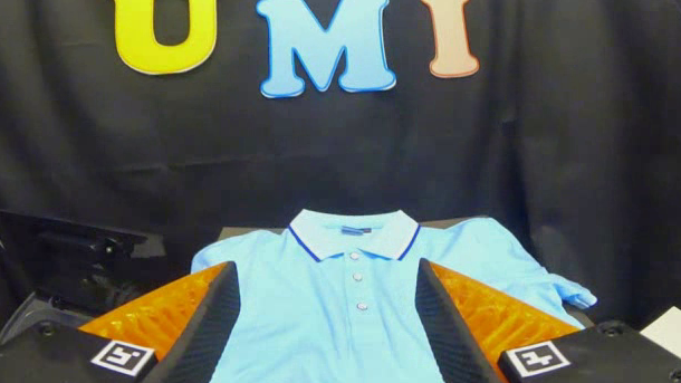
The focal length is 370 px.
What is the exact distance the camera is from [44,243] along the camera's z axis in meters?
0.450

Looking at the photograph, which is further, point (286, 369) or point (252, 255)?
point (252, 255)

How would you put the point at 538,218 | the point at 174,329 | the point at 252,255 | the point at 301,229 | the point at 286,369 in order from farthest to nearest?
the point at 538,218
the point at 301,229
the point at 252,255
the point at 286,369
the point at 174,329

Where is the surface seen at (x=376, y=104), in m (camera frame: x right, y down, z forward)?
(0.098, -0.265, 0.949)

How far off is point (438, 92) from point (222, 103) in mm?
589

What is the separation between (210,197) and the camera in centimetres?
95.0

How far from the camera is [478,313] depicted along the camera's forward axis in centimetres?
11.1

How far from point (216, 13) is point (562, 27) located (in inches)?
38.32

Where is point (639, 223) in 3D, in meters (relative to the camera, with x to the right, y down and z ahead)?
(0.781, 0.150, 0.730)

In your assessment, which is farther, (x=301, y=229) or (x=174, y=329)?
(x=301, y=229)

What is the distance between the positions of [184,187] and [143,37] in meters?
0.469

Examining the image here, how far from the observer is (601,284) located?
0.843 metres

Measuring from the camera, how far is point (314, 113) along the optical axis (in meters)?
0.938

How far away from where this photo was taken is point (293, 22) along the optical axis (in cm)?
84.1

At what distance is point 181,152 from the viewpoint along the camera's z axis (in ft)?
2.939

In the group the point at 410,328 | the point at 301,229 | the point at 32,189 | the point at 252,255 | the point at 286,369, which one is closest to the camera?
the point at 286,369

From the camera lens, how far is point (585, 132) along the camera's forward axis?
0.830m

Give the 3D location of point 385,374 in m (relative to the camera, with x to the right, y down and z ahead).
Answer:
(0.035, 0.170, 0.256)

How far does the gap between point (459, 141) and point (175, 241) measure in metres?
0.868

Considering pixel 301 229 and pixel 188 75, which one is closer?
pixel 301 229

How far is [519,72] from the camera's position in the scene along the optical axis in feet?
3.174

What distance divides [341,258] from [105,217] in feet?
2.511

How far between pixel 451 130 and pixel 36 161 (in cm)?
115.5
